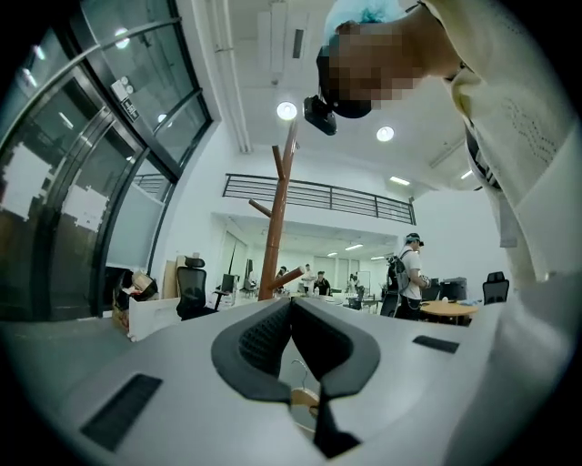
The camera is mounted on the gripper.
farther from camera: pixel (174,290) or pixel (336,152)?

From the camera's viewpoint, the farther of pixel (174,290) and pixel (336,152) is pixel (336,152).

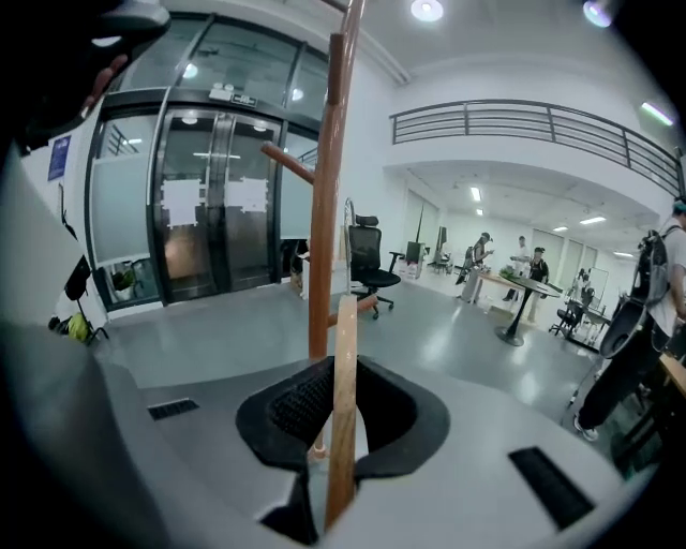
farther from camera: pixel (376,153) or pixel (381,346)?

From the camera's viewpoint, the farther of pixel (376,153) and pixel (381,346) is pixel (376,153).

